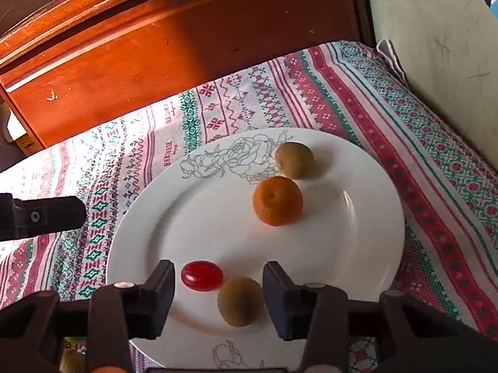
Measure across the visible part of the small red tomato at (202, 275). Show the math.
Physical size ≈ 1.9 cm
Endpoints: (202, 260), (202, 291)
Size in pixels = 291 − 260 = 31 px
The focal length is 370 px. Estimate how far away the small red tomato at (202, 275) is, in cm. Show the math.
Distance from the camera = focal length × physical size ÷ size in pixels = 370 × 1.9 ÷ 31 = 22.7 cm
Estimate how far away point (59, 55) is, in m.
0.372
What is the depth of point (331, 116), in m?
0.300
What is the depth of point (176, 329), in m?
0.203
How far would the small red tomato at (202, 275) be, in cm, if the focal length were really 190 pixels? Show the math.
Distance from the camera = focal length × physical size ÷ size in pixels = 190 × 1.9 ÷ 31 = 11.6 cm
